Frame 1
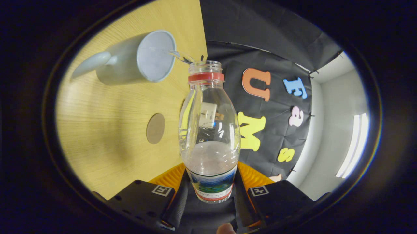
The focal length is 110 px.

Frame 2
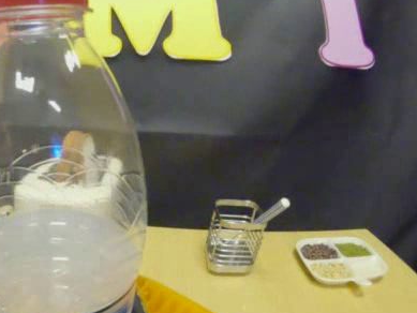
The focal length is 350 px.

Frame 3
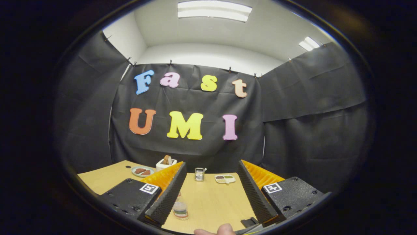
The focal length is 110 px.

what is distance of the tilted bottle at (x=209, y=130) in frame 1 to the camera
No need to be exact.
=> Approximately 9 centimetres.
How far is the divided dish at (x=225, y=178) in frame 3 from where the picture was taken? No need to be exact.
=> About 72 centimetres.
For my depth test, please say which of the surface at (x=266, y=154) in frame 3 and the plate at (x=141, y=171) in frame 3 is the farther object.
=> Looks like the surface at (x=266, y=154) in frame 3.
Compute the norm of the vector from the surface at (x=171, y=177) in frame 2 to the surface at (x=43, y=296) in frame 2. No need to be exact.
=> They're about 65 centimetres apart.
